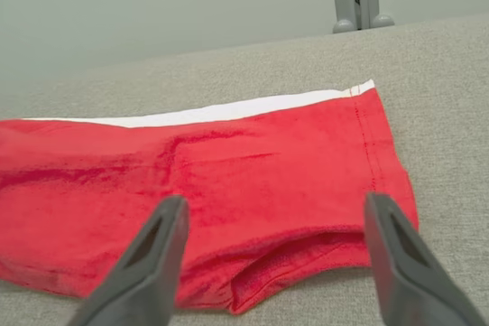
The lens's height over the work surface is 196 mm.
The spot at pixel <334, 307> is 0 mm above the work surface.
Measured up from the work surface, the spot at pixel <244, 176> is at 27 mm.
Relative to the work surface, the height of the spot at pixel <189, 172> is 31 mm.
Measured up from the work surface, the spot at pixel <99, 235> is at 29 mm.
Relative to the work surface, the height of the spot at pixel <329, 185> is 26 mm.
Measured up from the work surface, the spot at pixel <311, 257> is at 18 mm.
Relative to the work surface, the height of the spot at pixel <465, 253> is 0 mm.
